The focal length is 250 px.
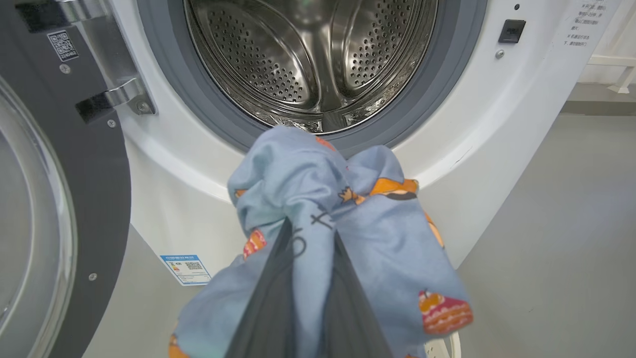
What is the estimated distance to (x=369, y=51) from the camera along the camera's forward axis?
0.548 m

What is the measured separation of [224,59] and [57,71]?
1.393ft

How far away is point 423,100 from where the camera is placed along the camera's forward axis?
277mm

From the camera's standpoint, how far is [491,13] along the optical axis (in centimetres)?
22.4

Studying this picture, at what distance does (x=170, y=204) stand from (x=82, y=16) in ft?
0.722

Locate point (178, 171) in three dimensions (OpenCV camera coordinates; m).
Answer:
(-0.170, -0.008, 0.301)

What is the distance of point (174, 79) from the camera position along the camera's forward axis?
24.1cm

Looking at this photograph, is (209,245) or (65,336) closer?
(65,336)

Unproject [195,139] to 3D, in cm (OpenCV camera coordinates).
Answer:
(-14.4, -4.6, 28.9)

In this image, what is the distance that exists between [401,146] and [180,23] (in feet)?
0.906

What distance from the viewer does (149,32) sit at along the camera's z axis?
21.2 cm

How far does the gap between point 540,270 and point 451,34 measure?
1.805ft

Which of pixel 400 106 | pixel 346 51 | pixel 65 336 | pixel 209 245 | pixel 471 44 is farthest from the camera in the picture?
pixel 346 51

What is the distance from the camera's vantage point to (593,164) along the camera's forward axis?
79.2 cm

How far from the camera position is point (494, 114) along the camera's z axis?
0.282m

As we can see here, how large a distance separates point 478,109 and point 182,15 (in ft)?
1.091

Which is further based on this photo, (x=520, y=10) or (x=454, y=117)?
(x=454, y=117)

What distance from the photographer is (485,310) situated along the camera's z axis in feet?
1.494

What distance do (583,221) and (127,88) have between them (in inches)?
37.63

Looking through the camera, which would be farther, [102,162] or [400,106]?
[400,106]

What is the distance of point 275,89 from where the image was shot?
0.591m

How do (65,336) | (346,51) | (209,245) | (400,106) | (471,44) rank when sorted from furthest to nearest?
1. (346,51)
2. (209,245)
3. (400,106)
4. (471,44)
5. (65,336)

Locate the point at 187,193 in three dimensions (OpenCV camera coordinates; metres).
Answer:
(-0.168, 0.019, 0.318)
